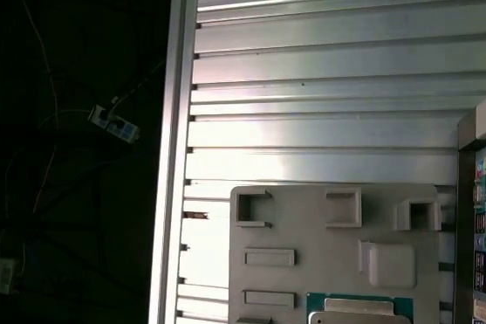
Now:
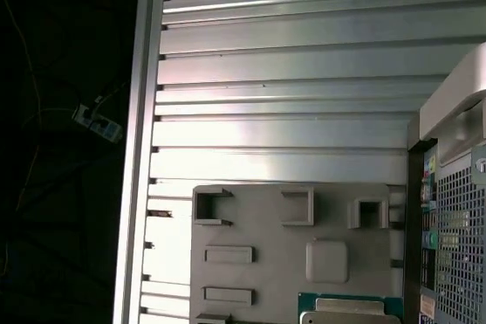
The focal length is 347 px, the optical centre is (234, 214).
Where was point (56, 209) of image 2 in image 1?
[73, 209]
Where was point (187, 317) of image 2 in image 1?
[225, 321]
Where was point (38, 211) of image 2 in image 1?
[55, 212]
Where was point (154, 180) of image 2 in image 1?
[189, 181]
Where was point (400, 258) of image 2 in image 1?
[449, 262]
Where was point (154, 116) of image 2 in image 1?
[189, 116]
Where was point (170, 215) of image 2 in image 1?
[206, 216]
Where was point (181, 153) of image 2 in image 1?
[218, 153]
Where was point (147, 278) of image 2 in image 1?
[183, 281]
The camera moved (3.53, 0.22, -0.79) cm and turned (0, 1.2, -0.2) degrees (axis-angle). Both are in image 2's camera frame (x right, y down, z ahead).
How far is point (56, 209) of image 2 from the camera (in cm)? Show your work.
Same point in image 1: (73, 209)
Lens distortion: small
Corrected for the turn = (73, 209) rotated by (0, -1.2, 0.2) degrees = (64, 208)
Shift in x = 64 - 56 = 8 px, too small to triangulate
Depth ≈ 133.3 cm
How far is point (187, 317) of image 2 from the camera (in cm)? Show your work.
Same point in image 1: (225, 321)
Lens distortion: small
Corrected for the turn = (225, 321) rotated by (0, -1.2, 0.2) degrees = (217, 321)
Shift in x = 217 - 187 = 30 px
Pixels from centre = 217 - 234 = -17 px
Depth = (focal length × move right - pixels from centre × move ahead) / shift = (347 × 3.53 - (-17) × (-0.79)) / 30 = (1224.91 - 13.43) / 30 = 1211.48 / 30 = 40.4 cm
